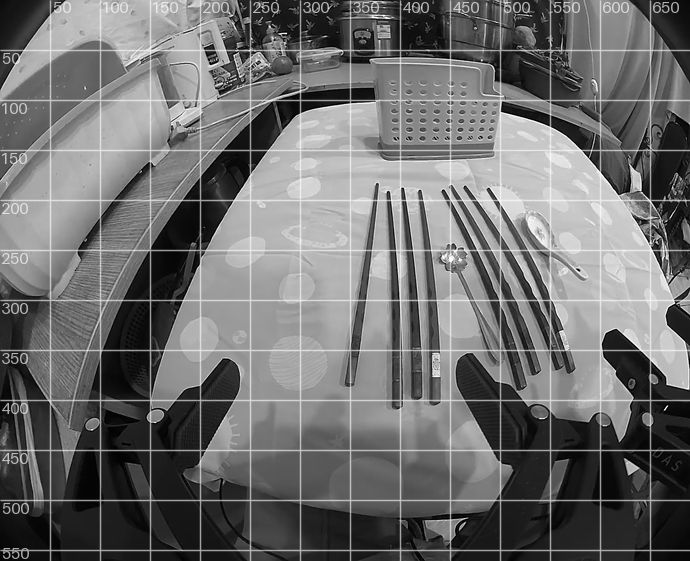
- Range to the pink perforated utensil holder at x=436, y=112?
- 29.1 cm
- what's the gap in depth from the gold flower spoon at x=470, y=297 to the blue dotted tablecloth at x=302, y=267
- 4.0 cm
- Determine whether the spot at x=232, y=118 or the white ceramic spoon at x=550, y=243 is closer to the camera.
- The white ceramic spoon at x=550, y=243
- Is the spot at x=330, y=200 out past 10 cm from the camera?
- Yep
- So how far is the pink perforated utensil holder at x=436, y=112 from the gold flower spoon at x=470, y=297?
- 25.1 cm
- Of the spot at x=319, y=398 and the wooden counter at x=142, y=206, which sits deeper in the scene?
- The wooden counter at x=142, y=206
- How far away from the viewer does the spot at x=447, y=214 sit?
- 27.9 cm
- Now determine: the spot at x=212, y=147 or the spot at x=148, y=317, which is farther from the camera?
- The spot at x=148, y=317
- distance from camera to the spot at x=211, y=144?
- 33.1 cm
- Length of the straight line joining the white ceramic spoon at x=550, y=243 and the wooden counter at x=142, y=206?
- 50.1 cm
